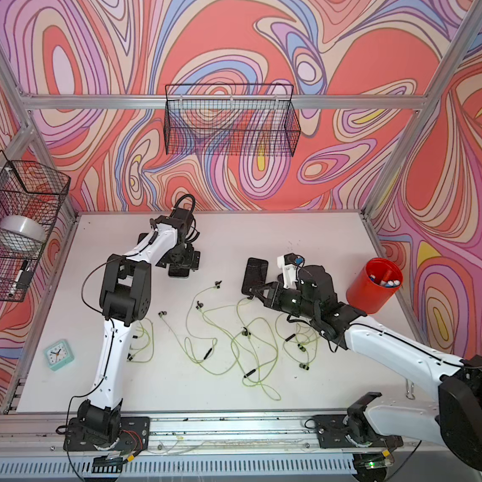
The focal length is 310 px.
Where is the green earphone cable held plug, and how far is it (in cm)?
(306, 367), 84.8 cm
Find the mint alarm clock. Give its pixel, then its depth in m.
(58, 355), 0.856 m
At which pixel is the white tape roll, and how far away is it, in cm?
(28, 234), 73.9 cm
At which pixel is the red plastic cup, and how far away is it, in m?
(375, 285), 0.846 m
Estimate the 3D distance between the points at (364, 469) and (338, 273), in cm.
55.9
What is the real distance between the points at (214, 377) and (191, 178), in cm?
68.5
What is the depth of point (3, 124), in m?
0.85
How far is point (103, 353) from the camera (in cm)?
64.9
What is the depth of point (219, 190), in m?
1.20
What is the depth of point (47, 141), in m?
1.01
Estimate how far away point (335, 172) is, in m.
1.13
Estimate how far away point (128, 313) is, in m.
0.63
